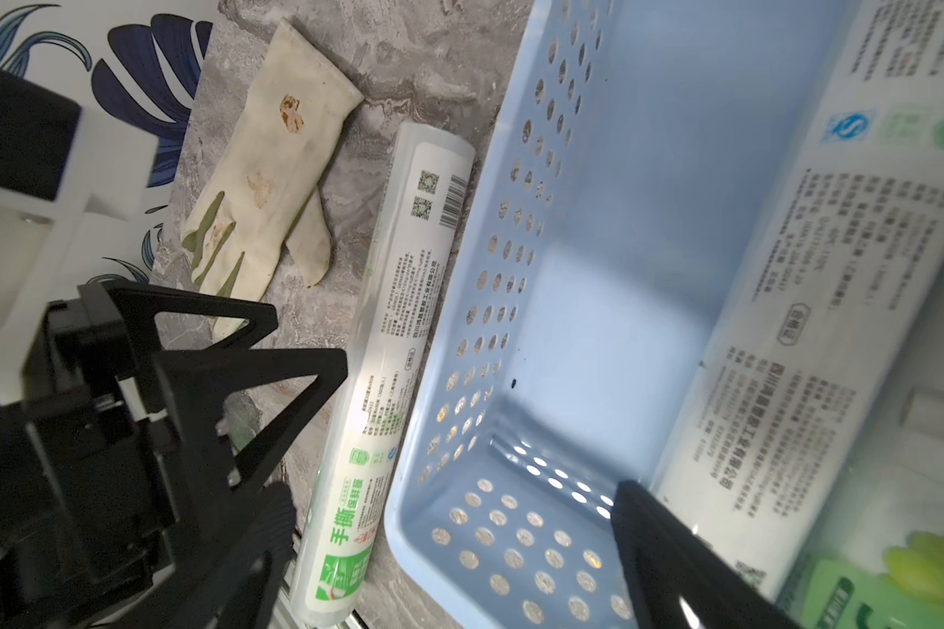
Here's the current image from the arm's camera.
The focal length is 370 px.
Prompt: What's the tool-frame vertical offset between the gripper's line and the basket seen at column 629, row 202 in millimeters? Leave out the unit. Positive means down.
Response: -44

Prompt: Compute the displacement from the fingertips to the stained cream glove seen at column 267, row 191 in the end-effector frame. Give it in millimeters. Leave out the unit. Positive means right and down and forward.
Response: -172, -22, 263

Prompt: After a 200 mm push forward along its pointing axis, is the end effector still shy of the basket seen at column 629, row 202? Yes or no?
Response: no

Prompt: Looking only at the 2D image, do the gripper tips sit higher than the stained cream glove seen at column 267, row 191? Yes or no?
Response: no

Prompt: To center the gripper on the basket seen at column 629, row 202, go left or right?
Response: right

